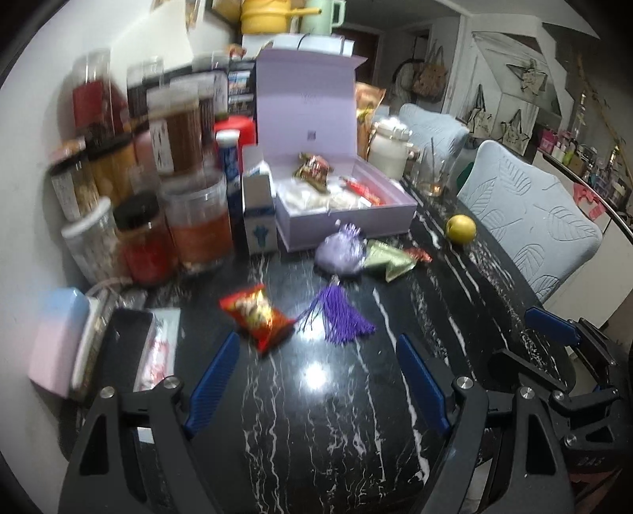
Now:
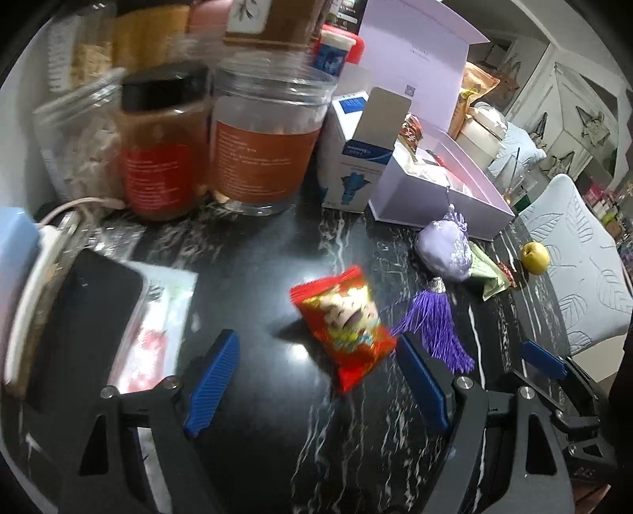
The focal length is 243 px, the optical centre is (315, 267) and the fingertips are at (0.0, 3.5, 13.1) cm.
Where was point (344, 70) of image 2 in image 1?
[243, 153]
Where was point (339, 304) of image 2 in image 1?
[244, 304]
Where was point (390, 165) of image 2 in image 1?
[281, 213]
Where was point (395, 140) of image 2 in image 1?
[275, 196]
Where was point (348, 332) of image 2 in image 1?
[252, 317]
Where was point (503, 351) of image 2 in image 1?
[419, 315]
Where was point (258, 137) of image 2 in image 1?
[193, 227]
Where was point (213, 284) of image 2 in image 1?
[189, 313]
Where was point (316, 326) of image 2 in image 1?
[240, 320]
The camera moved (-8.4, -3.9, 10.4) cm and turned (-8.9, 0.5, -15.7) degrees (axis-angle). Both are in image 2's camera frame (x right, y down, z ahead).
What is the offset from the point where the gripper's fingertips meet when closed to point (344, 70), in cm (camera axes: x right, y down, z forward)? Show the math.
In image 1: (243, 153)
Lens distortion: too large to triangulate
Depth ≈ 19.2 cm
Right of the camera ≈ 3.1 cm
Down from the camera ≈ -20.7 cm
Offset = (right, down, depth) − fingertips = (3.1, -20.7, 19.2) − (0.0, 3.5, 13.1) = (3.1, -24.2, 6.1) cm
Is that point where the fingertips would close? no
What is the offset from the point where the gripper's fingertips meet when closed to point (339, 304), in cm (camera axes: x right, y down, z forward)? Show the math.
In image 1: (244, 304)
Lens distortion: small
With the camera's turn undone = (244, 304) rotated by (8.9, -0.5, 15.7) degrees = (240, 246)
Shift in x = 240 − 339 = -99 px
Pixels from centre = 240 − 315 = -75 px
Depth = (focal length × move right − pixels from centre × move ahead) ÷ shift = (243 × (-8.4) − (-75) × 10.4) ÷ (-99) = (-2041.2 − (-780)) ÷ (-99) = -1261.2 ÷ (-99) = 12.7 cm
Right of the camera = (x − centre x) × depth ÷ focal length = (339 − 315) × 12.7 ÷ 243 = 1.3 cm
Down from the camera = (y − centre y) × depth ÷ focal length = (304 − 267) × 12.7 ÷ 243 = 1.9 cm
Offset = (right, down, depth) − fingertips = (1.3, 1.9, 12.7) − (0.0, 3.5, 13.1) = (1.3, -1.6, -0.4) cm
Is that point where the fingertips would close? maybe
